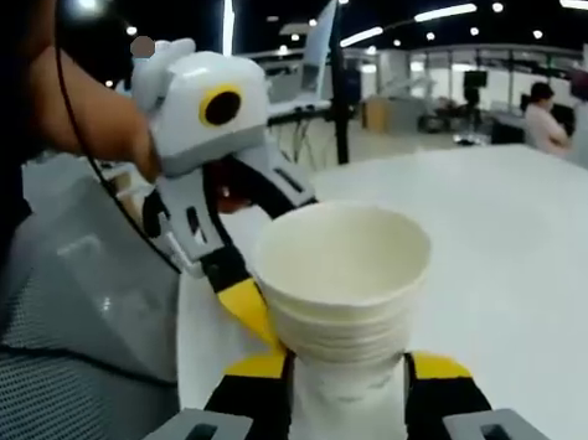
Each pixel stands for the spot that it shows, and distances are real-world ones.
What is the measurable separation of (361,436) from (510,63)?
6102 mm

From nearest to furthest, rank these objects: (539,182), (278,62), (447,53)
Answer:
(539,182), (447,53), (278,62)

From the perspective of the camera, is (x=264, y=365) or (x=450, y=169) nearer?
(x=264, y=365)

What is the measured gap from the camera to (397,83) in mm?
4754

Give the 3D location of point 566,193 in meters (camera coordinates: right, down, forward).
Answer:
(0.582, -0.075, 0.340)

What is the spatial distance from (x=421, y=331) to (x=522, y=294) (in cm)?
12.0

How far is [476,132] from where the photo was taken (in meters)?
4.023

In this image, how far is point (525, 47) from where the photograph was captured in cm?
274.7

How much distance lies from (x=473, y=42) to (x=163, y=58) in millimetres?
6247

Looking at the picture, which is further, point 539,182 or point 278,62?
point 278,62

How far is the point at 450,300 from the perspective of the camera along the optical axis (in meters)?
0.195

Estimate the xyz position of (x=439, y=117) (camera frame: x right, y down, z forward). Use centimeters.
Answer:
(291.7, -223.3, 458.2)

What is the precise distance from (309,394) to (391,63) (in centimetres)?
641.3

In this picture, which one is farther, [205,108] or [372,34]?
[372,34]

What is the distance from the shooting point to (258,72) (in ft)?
0.439

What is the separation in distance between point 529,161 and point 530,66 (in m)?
5.195

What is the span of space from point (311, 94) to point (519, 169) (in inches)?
22.17

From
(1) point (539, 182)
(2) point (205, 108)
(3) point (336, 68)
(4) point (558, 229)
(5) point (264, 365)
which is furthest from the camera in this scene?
(3) point (336, 68)

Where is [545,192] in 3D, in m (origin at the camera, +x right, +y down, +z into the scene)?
(0.508, -0.071, 0.356)

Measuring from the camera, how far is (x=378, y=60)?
16.200 ft

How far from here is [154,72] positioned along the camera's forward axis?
120 millimetres

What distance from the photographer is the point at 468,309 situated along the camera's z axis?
0.180 m

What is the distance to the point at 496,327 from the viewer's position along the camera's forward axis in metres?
0.154
